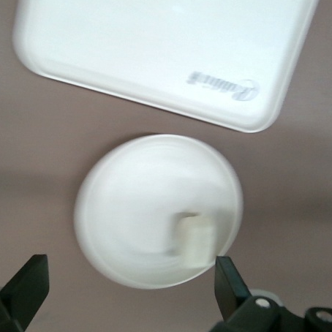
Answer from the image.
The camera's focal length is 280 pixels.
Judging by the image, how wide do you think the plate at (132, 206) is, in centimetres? 21.7 centimetres.
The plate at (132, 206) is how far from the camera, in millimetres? 355 millimetres.
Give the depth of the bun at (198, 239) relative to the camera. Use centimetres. 35.4 centimetres.
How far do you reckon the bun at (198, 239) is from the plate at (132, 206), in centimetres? 9.2 centimetres.
